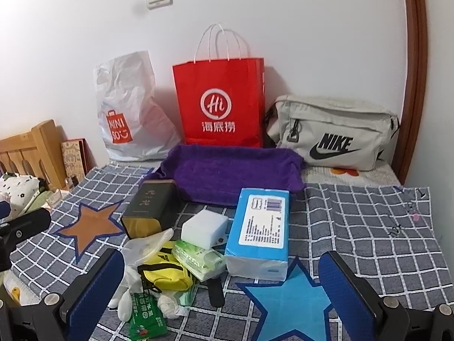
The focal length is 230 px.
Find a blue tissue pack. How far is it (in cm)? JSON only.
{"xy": [257, 250], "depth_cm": 30.5}
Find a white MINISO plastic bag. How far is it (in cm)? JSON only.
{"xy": [137, 130], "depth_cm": 58.8}
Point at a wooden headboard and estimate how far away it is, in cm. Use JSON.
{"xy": [34, 152], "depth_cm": 91.0}
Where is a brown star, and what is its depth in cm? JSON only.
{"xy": [91, 225], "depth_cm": 44.7}
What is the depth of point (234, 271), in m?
0.326
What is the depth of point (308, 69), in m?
0.579
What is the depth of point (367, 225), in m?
0.379
